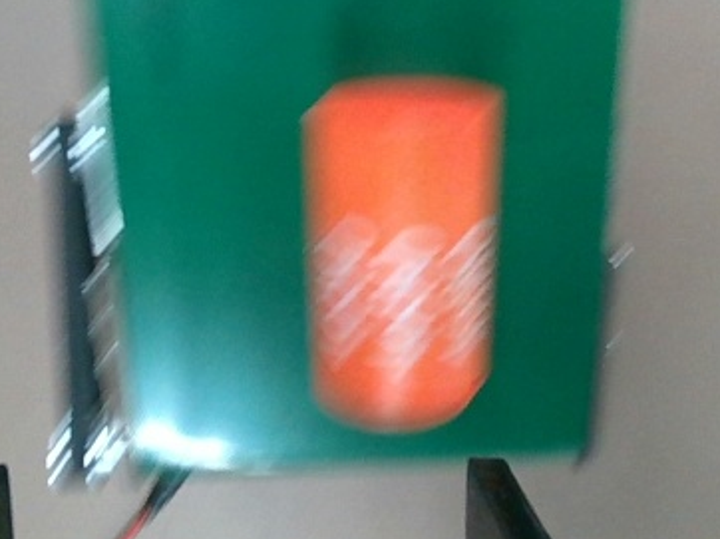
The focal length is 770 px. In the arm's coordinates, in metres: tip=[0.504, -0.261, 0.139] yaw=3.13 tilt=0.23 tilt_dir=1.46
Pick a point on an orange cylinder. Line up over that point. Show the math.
Orange cylinder: pixel (402, 150)
Spot straight below the gripper: (264, 311)
Offset right in the image ≈ 0.036 m
Offset up in the image ≈ 0.061 m
Image right, in the arm's axes = (cos(yaw), sin(yaw)) = (cos(3.13), sin(3.13)) = (-1.000, 0.012)
Image up, in the arm's axes = (-sin(yaw), cos(yaw)) = (-0.012, -1.000)
Move = offset right × image right + offset up × image up = 0.036 × (-1.000, 0.012) + 0.061 × (-0.012, -1.000) = (-0.037, -0.061) m
Goal = tip + move = (0.504, -0.261) + (-0.037, -0.061) = (0.467, -0.322) m
Distance to move = √((-0.037)² + (-0.061)²) = 0.071 m
Already lined up (within 0.02 m)? 0.071 ≥ 0.02, so no
